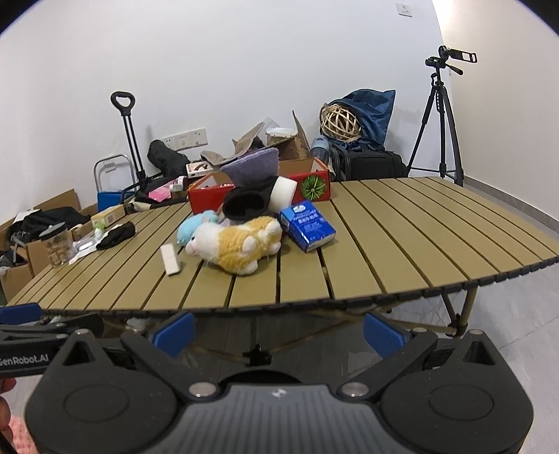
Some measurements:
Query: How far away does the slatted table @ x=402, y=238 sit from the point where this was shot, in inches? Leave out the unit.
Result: 14.8
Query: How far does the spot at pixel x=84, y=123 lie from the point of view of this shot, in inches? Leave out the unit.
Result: 43.1
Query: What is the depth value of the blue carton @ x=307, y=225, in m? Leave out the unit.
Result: 0.375
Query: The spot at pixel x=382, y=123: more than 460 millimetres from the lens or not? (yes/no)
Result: yes
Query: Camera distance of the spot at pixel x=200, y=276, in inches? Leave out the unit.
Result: 13.8
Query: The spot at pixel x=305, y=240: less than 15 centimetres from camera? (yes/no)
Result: no
